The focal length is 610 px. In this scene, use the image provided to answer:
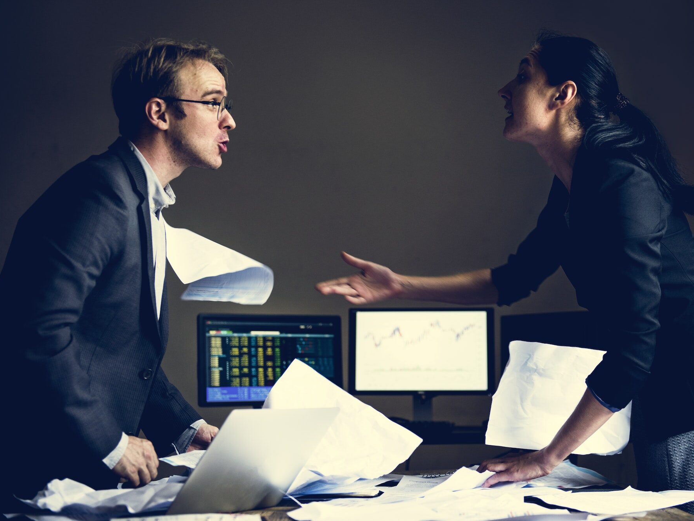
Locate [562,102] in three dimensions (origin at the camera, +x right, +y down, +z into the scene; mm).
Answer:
(457, -335, 1277)

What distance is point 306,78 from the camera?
277 cm

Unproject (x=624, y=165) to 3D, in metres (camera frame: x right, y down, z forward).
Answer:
(0.48, -0.17, 1.05)

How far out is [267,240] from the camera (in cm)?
272

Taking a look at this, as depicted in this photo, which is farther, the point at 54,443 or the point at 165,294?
the point at 165,294

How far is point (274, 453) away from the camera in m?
0.85

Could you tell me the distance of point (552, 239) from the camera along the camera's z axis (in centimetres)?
140

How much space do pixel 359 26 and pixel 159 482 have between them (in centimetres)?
232

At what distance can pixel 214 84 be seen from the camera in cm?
150

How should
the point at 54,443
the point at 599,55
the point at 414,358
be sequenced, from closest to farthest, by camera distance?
the point at 54,443, the point at 599,55, the point at 414,358

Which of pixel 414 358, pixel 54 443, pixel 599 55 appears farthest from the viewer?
pixel 414 358

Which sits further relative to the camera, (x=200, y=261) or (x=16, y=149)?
(x=16, y=149)

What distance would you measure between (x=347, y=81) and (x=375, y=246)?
0.77 metres

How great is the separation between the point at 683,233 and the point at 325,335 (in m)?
1.51

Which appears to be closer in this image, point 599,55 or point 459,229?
point 599,55

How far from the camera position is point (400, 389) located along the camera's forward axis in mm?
2370

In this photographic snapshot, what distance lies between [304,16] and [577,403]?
7.39 ft

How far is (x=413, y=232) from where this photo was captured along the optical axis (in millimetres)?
2763

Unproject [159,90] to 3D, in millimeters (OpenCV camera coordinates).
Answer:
(-440, -397, 1430)

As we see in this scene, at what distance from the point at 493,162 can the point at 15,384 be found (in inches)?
88.9

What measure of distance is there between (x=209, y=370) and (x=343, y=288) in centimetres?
105

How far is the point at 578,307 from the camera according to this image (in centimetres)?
272

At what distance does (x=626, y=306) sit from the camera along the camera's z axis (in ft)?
3.21
